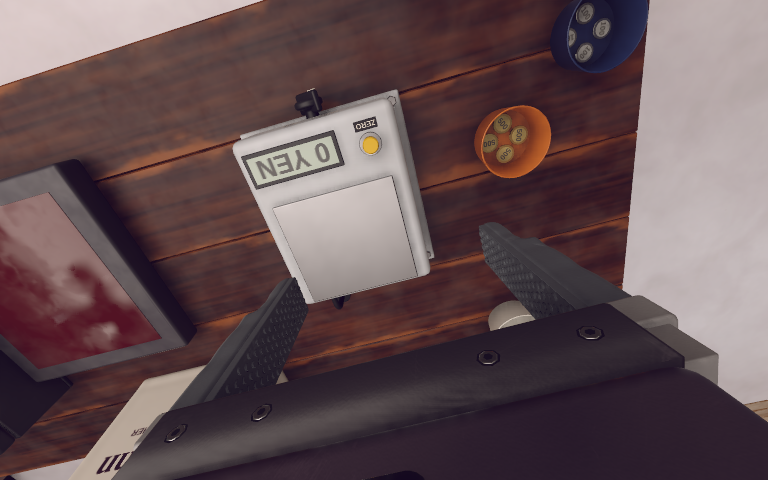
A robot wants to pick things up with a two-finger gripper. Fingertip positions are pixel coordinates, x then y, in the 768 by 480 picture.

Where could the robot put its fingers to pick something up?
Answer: [[461, 125], [499, 129]]

